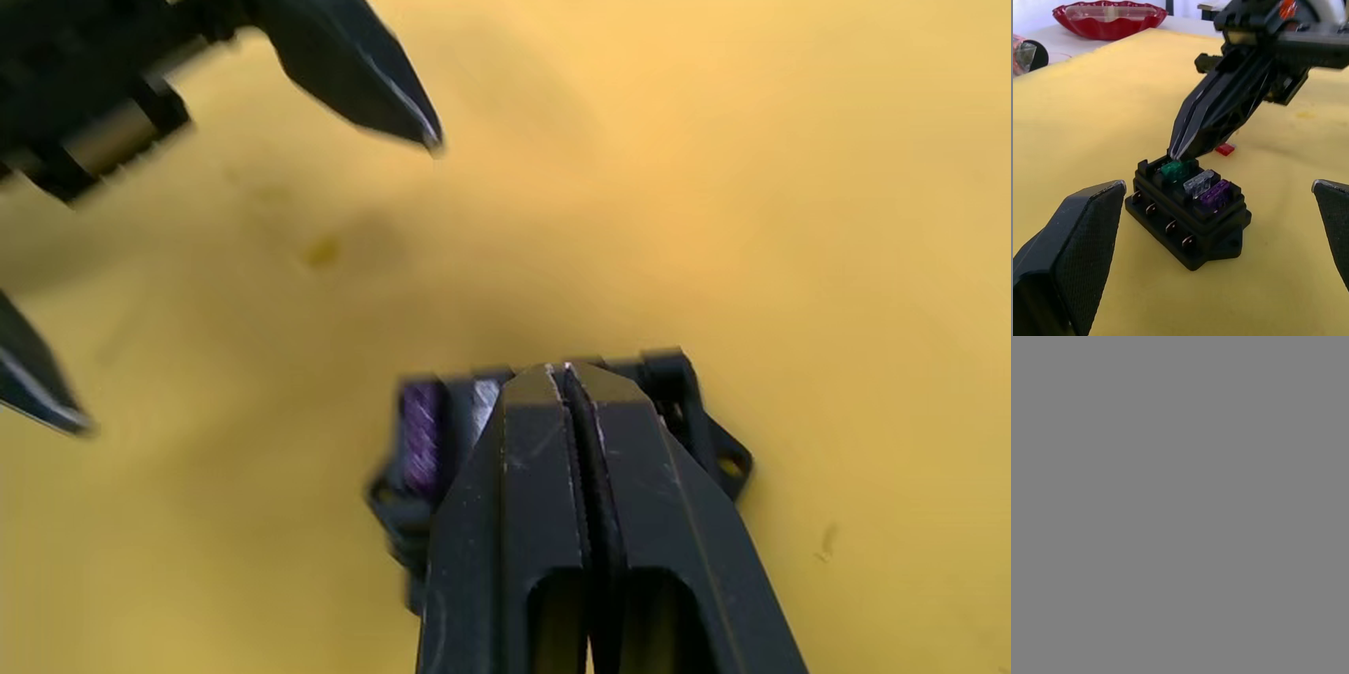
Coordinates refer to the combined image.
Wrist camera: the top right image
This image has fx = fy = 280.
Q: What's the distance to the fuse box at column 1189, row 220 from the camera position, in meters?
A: 0.145 meters
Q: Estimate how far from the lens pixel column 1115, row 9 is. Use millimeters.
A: 609 millimeters
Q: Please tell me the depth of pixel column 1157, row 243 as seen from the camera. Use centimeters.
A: 16.0 centimeters
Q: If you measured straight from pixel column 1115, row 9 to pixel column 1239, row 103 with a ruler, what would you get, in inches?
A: 23.1 inches
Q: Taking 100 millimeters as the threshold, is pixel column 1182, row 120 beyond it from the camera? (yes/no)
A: Yes
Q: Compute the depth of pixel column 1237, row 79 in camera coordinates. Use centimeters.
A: 15.1 centimeters
